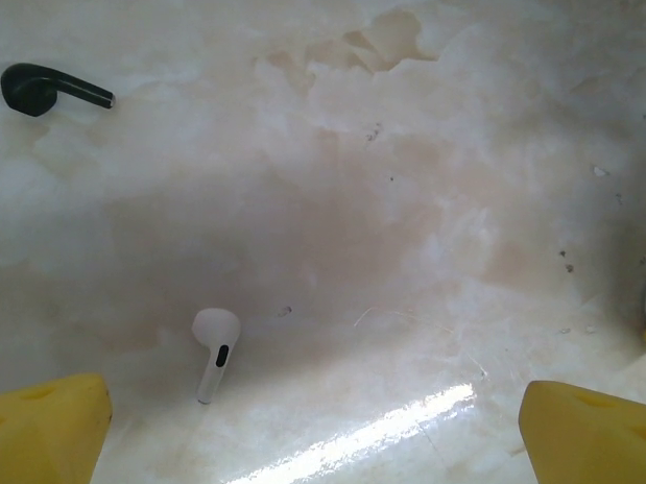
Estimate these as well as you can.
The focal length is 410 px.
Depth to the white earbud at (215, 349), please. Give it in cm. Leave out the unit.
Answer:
14.8
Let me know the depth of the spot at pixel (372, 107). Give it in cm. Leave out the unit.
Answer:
17.9
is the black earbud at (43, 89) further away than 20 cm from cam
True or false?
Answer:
false
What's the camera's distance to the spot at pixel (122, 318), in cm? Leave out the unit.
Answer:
14.0
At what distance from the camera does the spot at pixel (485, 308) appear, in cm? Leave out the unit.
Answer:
18.5
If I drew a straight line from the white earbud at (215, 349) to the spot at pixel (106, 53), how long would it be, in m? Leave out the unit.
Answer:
0.116
